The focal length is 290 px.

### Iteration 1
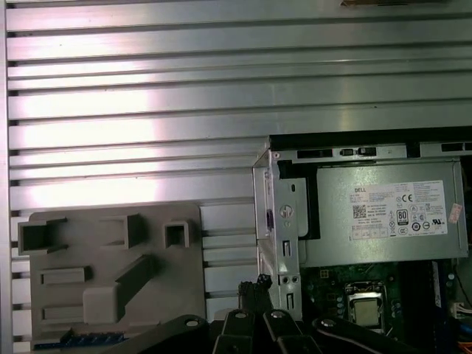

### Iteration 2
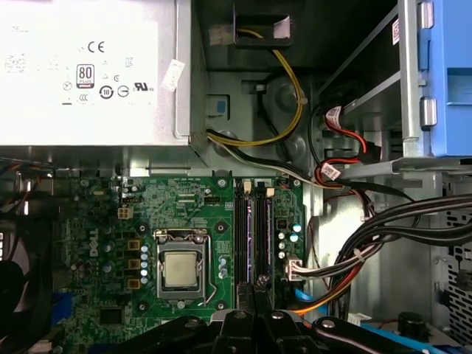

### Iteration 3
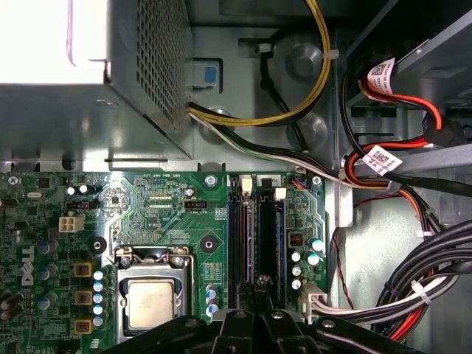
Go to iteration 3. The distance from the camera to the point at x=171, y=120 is 13.0 cm.
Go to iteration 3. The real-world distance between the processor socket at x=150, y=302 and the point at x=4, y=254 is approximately 10.5 cm.
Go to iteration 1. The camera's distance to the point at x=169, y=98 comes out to 38.7 cm.
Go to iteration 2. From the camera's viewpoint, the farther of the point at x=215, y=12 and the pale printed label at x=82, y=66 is the point at x=215, y=12.
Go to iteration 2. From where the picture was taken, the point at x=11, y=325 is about 19.2 cm away.
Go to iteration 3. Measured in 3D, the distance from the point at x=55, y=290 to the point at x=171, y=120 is 15.2 cm.
